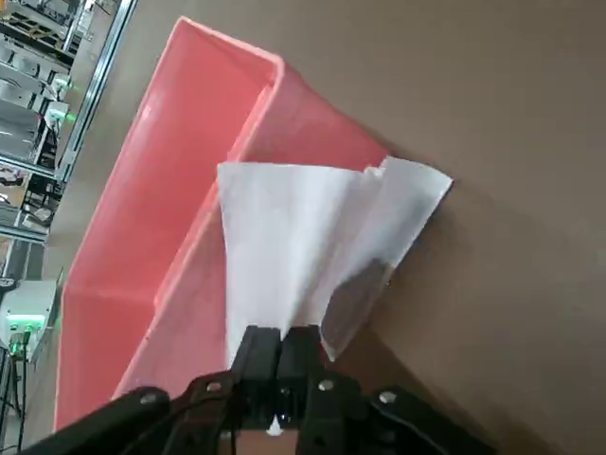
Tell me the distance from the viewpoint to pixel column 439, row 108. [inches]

Maybe 8.5 inches.

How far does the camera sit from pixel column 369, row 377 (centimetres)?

That's 20.5 centimetres.

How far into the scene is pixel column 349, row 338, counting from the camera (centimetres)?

About 21.9 centimetres from the camera.

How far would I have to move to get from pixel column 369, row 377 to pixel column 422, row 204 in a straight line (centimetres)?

Roughly 10.1 centimetres.

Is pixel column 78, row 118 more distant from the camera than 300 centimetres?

nope

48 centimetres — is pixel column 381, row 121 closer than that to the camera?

yep

